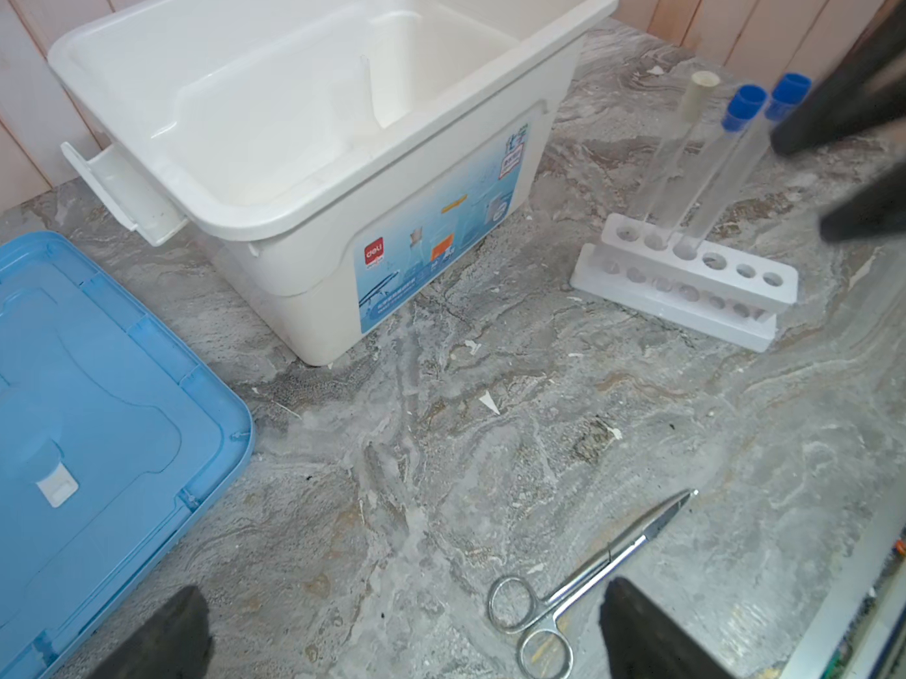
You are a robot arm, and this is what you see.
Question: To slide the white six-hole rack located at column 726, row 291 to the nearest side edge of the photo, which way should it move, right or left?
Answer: Right.

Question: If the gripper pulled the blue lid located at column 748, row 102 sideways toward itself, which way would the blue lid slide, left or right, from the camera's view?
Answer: Left.

